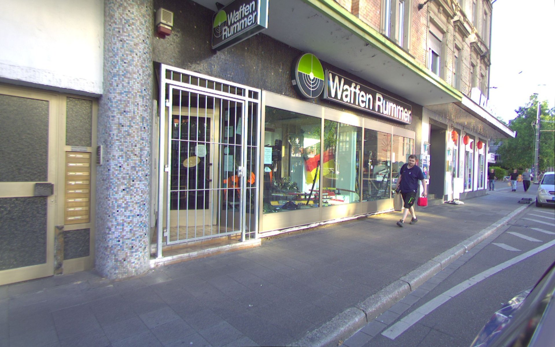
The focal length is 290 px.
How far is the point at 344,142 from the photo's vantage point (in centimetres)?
782

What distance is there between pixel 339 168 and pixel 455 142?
28.6ft

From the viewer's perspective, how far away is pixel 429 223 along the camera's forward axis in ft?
25.1

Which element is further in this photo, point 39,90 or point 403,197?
point 403,197

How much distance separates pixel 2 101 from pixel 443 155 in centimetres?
1415

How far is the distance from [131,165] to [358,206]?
5.65m

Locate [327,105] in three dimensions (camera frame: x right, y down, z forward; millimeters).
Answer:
(1194, -1396, 6436)

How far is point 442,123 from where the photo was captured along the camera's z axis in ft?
39.3

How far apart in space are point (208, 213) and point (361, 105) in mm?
4382

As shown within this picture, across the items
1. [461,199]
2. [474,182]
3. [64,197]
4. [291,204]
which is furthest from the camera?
[474,182]

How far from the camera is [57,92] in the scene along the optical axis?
11.7 ft

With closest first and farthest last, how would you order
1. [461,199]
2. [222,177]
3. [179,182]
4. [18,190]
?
[18,190] → [222,177] → [179,182] → [461,199]

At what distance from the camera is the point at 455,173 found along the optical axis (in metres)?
13.4

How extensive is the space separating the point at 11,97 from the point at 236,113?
9.14ft

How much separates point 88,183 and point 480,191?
64.9 feet

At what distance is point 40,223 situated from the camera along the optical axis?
3.47 m

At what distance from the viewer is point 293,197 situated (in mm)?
6978

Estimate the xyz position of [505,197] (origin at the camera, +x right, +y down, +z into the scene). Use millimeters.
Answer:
(12695, 1435, 15702)

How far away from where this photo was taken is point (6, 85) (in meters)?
3.21

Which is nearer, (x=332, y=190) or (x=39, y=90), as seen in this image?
(x=39, y=90)

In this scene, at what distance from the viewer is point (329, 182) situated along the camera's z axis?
804cm

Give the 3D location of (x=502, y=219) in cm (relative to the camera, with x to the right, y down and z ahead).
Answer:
(698, 143, 874)
